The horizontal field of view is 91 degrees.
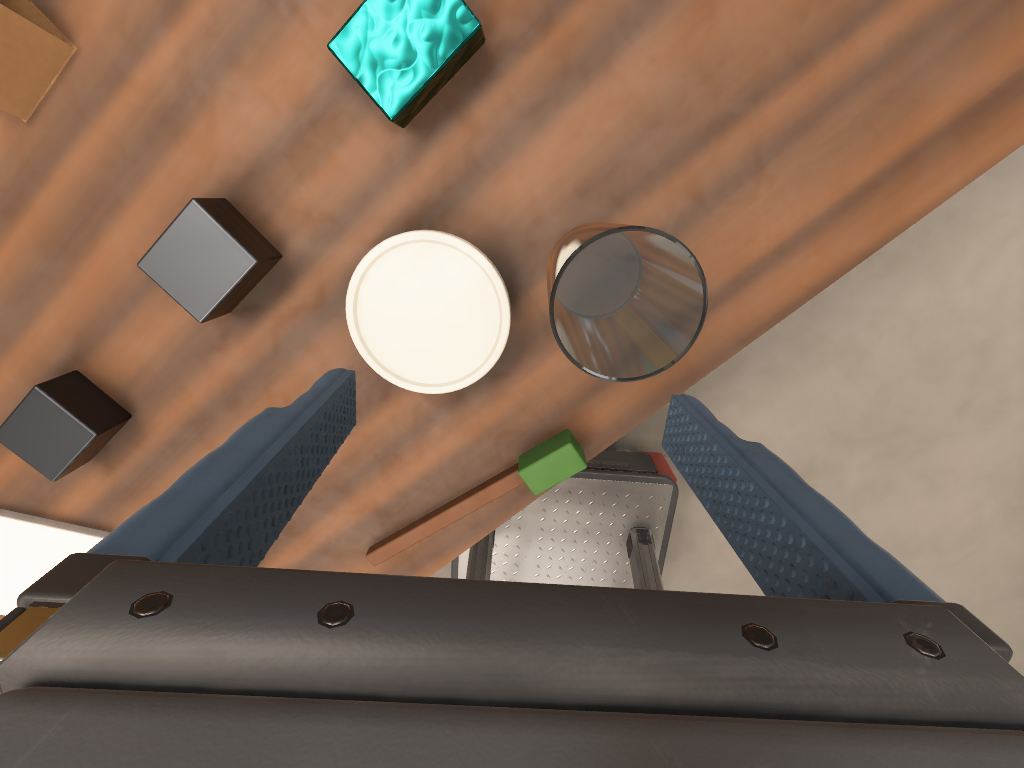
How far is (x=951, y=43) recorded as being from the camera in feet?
0.936

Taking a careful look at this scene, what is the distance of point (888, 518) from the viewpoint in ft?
4.622

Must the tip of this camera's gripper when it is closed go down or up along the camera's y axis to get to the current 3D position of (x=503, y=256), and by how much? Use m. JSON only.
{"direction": "up", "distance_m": 0.095}

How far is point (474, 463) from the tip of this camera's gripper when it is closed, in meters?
0.189

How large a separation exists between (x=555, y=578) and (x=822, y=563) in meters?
1.257

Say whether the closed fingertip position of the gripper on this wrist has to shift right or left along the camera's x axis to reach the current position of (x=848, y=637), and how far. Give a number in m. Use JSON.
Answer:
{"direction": "right", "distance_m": 0.047}

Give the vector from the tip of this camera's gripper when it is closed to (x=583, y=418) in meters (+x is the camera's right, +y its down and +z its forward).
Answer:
(0.053, 0.015, 0.164)

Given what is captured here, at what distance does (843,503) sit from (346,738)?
5.477 ft

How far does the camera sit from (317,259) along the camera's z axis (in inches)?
13.28

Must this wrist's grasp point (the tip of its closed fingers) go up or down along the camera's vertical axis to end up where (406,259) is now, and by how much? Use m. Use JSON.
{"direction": "up", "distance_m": 0.086}

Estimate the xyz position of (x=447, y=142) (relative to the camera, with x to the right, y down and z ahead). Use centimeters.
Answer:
(-4.0, -15.0, 31.0)

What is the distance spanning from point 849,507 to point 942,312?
0.561 metres

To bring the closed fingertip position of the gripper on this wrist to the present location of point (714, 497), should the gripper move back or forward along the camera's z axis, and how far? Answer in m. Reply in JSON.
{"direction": "back", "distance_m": 0.047}

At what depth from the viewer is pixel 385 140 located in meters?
0.311

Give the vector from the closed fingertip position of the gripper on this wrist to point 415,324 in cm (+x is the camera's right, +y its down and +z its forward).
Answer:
(-6.2, -4.8, 11.0)

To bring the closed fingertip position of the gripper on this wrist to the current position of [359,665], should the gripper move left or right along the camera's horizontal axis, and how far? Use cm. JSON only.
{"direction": "left", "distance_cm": 1.9}

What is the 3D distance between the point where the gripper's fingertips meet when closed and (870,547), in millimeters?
128

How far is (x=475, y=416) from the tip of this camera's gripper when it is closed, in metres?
0.169

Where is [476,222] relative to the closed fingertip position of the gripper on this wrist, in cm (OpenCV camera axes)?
(-2.4, -11.6, 11.8)

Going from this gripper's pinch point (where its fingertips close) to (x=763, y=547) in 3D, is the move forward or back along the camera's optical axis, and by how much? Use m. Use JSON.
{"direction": "back", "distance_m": 0.077}
